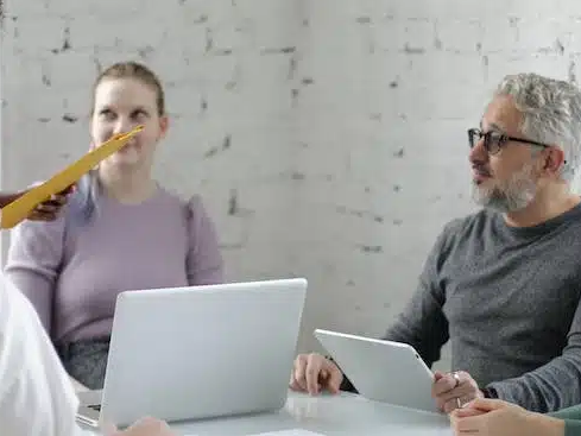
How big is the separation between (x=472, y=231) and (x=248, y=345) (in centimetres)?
70

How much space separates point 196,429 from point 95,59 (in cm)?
151

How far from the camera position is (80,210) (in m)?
3.68

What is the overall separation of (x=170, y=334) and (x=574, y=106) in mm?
981

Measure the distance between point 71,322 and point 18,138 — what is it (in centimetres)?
54

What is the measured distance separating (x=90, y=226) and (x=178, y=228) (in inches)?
8.0

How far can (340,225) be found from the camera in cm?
432

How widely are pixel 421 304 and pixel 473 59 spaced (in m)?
0.83

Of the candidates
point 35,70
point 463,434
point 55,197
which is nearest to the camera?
point 463,434

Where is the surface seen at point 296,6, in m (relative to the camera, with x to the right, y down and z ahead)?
(0.02, -0.56, 4.34)

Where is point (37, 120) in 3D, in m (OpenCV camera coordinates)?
(-0.61, -0.23, 3.95)

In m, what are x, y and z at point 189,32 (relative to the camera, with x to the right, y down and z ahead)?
(-0.26, -0.47, 4.18)

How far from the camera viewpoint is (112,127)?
12.0ft

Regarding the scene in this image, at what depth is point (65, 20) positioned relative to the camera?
3.98 m

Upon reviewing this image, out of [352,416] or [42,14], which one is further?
[42,14]

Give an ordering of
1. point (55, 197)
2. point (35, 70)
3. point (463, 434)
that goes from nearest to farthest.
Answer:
point (463, 434)
point (55, 197)
point (35, 70)

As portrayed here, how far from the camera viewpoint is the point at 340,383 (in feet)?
10.2

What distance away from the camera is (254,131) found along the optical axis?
4.31 meters

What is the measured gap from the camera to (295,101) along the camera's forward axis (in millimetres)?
4367

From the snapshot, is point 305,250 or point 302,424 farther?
point 305,250

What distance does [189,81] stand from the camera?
4196mm

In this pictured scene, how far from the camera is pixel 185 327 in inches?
106

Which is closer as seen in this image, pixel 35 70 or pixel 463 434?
pixel 463 434
